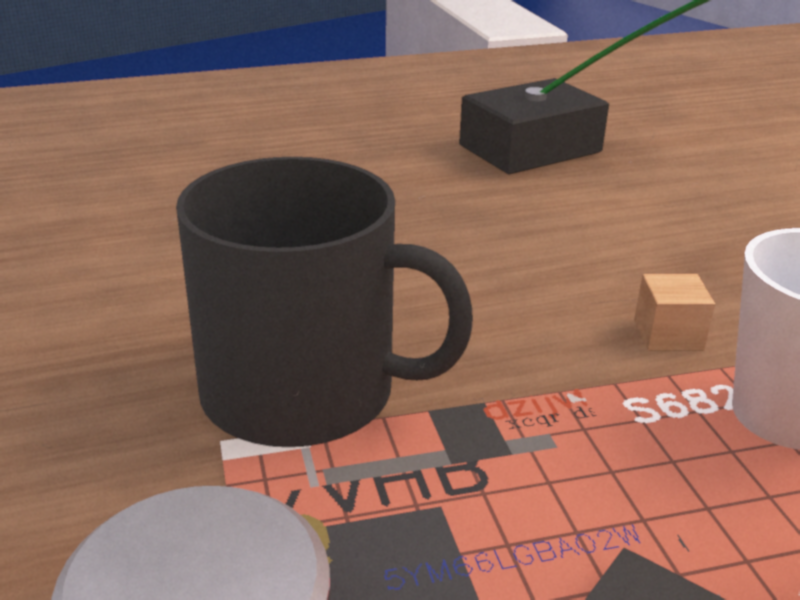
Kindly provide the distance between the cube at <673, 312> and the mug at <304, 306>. 0.194 m
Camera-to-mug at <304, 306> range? 0.350 m
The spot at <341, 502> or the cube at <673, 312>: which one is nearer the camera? The spot at <341, 502>
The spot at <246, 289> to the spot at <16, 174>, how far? 0.347 m
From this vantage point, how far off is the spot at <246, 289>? 0.347 m
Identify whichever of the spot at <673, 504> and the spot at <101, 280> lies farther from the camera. The spot at <101, 280>
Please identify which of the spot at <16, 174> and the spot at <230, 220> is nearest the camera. The spot at <230, 220>
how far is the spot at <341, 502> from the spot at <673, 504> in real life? 0.132 m
